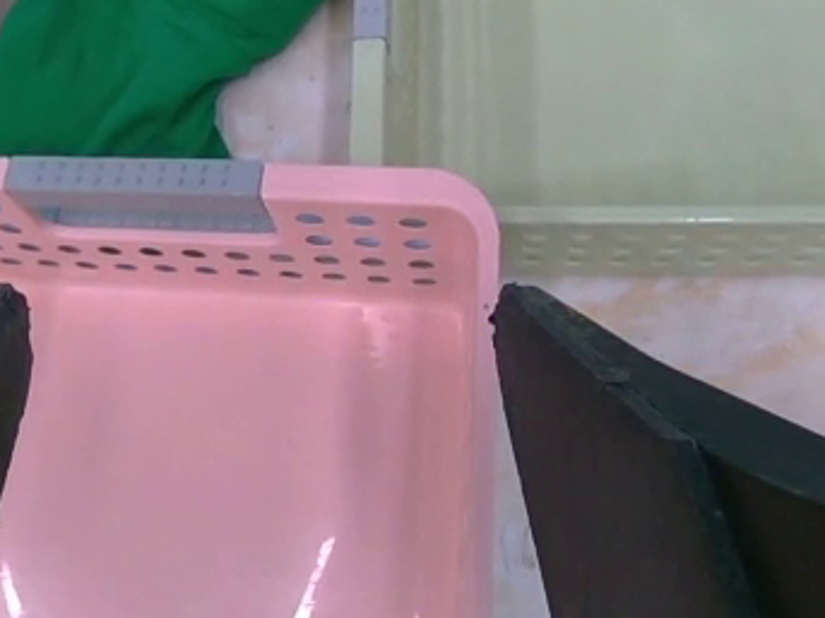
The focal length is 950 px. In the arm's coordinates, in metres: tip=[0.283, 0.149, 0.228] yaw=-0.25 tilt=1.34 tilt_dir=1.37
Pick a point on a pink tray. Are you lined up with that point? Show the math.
Pink tray: at (246, 535)
Going straight down, the gripper lands at: (392, 481)
Error right in the image ≈ -0.050 m
Error up in the image ≈ -0.015 m
Image right, in the arm's axes = (cos(yaw), sin(yaw)) = (cos(-0.25), sin(-0.25)) = (0.969, -0.247)
Image up, in the arm's axes = (-sin(yaw), cos(yaw)) = (0.247, 0.969)
Move = error right * image right + error up * image up = -0.050 * (0.969, -0.247) + (-0.015) * (0.247, 0.969) = (-0.052, -0.002) m
Goal = tip + move = (0.283, 0.149) + (-0.052, -0.002) = (0.231, 0.147) m
Distance to move = sqrt((-0.052)^2 + (-0.002)^2) = 0.052 m
Lined up (within 0.02 m)? 0.052 >= 0.02, so no
